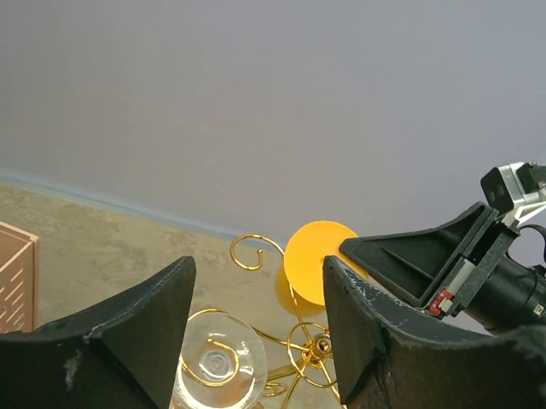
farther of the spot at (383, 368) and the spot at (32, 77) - The spot at (32, 77)
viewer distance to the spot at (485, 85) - 23.6 inches
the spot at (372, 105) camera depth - 24.1 inches
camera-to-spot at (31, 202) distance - 24.3 inches
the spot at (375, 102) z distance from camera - 23.9 inches
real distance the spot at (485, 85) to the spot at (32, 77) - 30.6 inches
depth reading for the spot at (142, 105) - 22.7 inches
